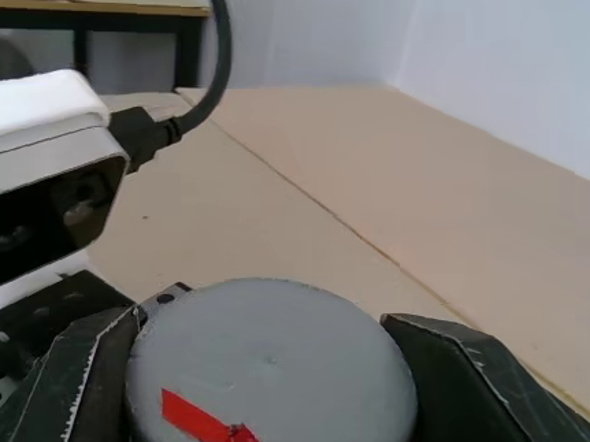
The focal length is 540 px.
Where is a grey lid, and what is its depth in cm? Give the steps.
Pixel: (281, 357)
Endpoints: (129, 405), (415, 405)
Size in pixels = 415 − 129 = 286 px
Actual size ≈ 4.4 cm
Depth = focal length × actual size / size in pixels = 540 × 4.4 / 286 = 8.3 cm
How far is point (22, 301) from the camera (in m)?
0.157
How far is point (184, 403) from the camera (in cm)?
8.2
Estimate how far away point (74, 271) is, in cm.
17.2
